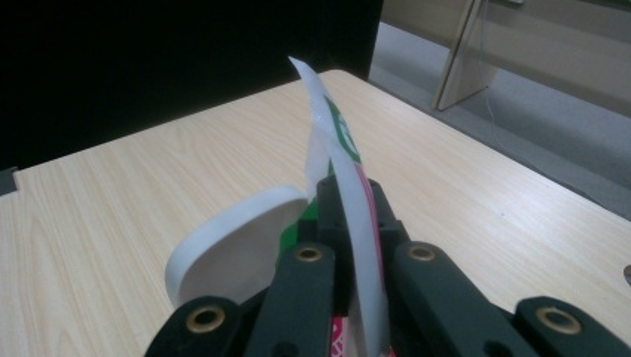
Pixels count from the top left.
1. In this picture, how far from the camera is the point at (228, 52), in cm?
Approx. 83.3 cm.
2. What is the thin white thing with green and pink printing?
A packet
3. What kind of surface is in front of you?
It is a table with a light wood-grain top.
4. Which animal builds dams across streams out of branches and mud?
Beavers build dams across streams using branches and mud.
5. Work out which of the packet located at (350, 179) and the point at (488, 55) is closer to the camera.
The packet located at (350, 179).
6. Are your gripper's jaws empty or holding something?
Holding something
